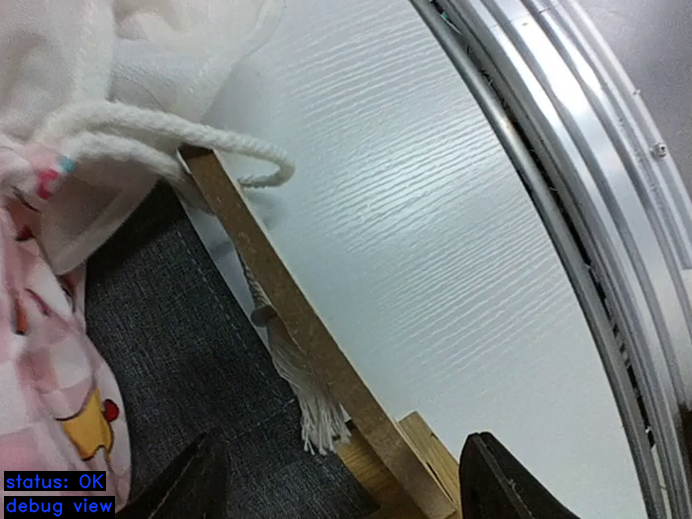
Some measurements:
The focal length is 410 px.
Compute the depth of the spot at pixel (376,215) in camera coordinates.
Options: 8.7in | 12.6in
8.7in
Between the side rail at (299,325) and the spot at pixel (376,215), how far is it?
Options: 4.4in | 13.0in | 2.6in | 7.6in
4.4in
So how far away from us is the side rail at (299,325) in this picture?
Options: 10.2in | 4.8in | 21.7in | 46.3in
4.8in
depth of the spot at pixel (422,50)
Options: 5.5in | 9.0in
9.0in
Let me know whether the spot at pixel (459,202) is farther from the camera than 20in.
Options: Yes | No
No
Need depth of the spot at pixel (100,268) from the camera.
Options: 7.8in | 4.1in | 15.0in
7.8in
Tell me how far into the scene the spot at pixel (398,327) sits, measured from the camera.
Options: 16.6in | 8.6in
8.6in
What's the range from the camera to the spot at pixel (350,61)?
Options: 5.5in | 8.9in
8.9in
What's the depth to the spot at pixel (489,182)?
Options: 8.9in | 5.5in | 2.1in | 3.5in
8.9in
